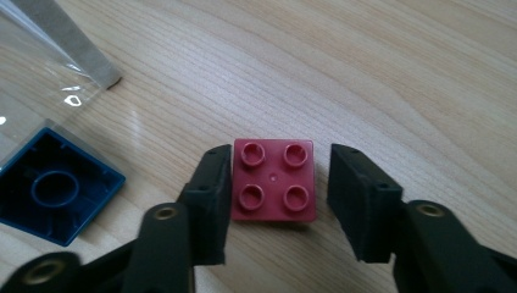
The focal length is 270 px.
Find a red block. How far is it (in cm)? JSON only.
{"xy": [273, 197], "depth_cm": 8.9}
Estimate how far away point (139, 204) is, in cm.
10.8
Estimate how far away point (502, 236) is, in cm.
10.4
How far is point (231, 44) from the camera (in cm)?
13.2
